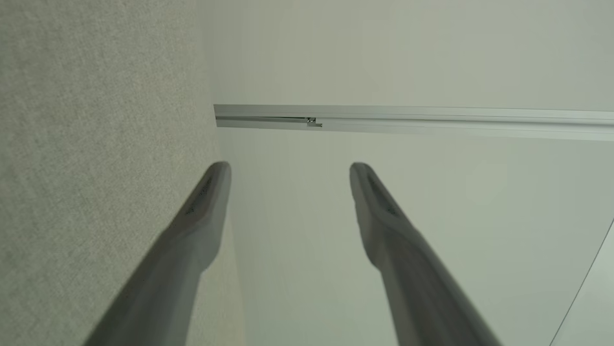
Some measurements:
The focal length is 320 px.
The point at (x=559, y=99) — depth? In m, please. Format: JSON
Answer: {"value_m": 0.667}
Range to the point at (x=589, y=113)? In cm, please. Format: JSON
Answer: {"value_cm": 67.9}
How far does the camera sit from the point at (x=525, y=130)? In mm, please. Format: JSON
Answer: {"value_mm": 714}
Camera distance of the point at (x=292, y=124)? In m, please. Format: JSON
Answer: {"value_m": 0.744}
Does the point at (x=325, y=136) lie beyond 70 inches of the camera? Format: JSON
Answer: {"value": false}
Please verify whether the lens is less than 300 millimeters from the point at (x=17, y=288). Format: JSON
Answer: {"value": true}
